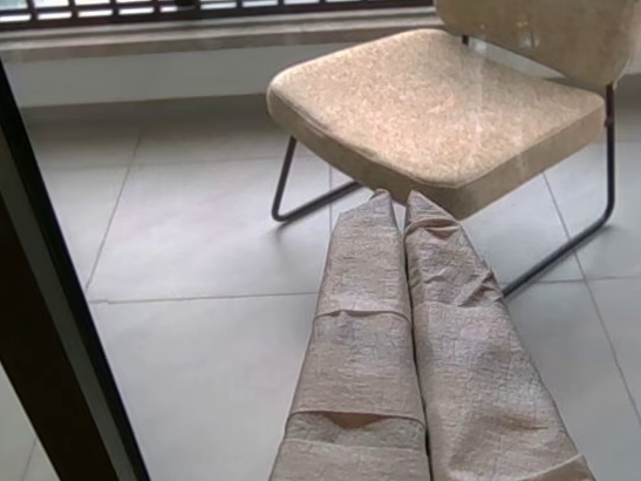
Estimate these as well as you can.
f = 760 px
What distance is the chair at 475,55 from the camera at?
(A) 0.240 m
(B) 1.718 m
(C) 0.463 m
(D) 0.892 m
(B)
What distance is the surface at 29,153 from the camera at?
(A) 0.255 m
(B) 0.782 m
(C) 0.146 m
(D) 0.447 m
(B)
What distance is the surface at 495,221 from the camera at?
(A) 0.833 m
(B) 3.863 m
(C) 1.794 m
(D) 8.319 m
(C)
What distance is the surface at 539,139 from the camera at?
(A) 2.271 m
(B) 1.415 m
(B)
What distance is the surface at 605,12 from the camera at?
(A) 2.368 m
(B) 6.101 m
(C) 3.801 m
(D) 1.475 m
(D)
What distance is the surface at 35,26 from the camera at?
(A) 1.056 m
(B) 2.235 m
(B)
